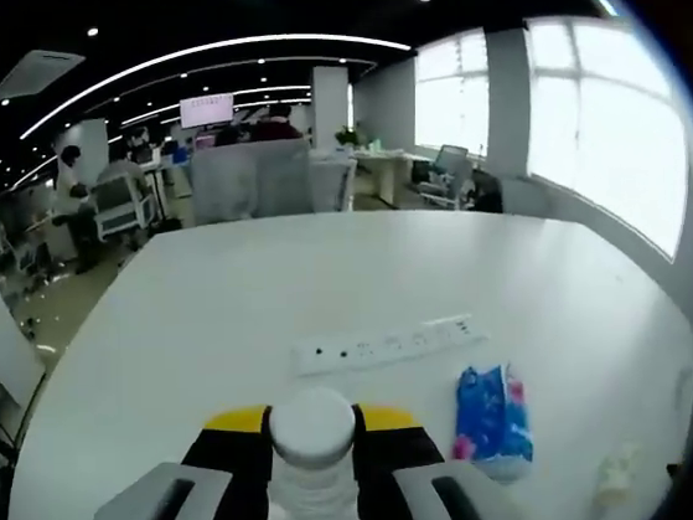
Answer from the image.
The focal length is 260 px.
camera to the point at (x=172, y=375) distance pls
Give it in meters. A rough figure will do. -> 0.29 m.
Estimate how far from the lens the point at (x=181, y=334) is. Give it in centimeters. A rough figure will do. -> 36 cm.
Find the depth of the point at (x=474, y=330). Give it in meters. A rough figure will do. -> 0.36 m.
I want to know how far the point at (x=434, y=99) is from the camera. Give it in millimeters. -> 3166 mm.
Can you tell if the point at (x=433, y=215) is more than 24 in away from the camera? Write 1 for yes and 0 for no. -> 1
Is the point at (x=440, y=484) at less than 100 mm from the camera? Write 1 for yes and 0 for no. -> 1
